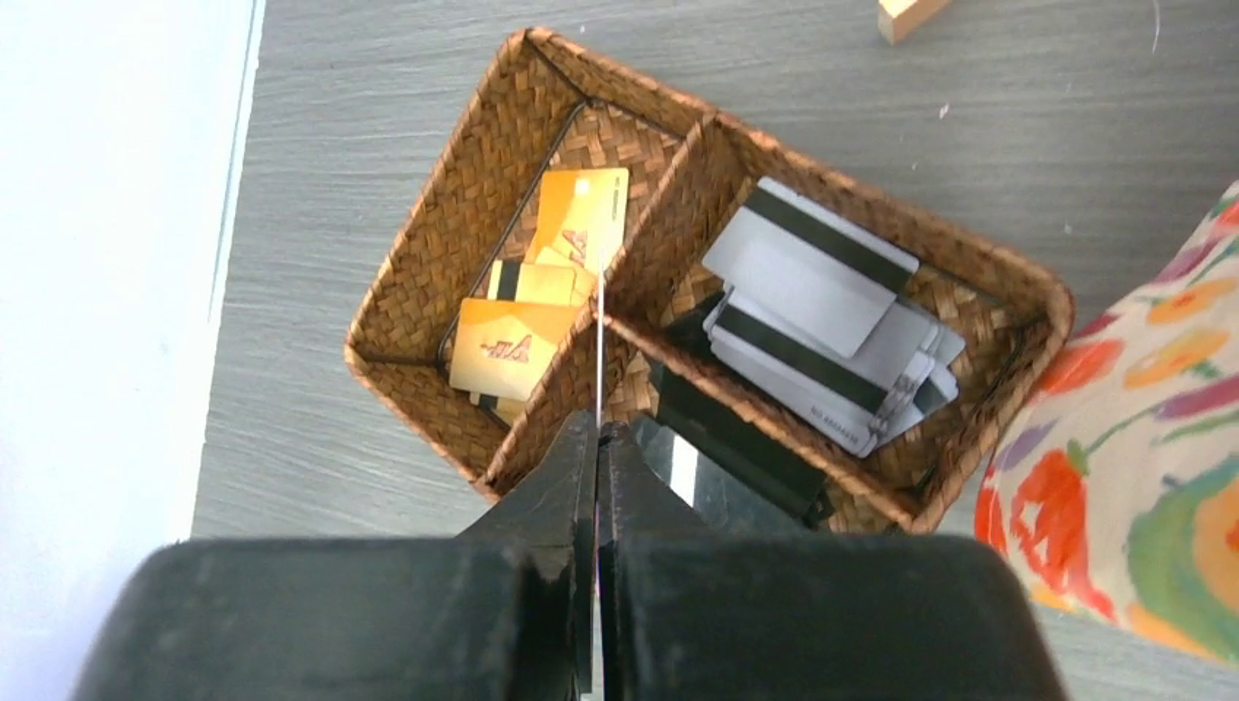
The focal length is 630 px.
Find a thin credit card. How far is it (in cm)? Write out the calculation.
Pixel: (818, 270)
Endpoints: (736, 215), (886, 311)
Size in pixels = √((886 - 736)² + (311 - 215)²) = 178 px
Actual size ≈ 8.4 cm
Depth = focal length × actual size / size in pixels = 630 × 8.4 / 178 = 29.7 cm
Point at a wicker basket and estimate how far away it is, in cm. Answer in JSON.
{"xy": [566, 113], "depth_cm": 35.5}
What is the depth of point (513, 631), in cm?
3.5
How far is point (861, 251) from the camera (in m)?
0.289
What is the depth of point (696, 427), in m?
0.305
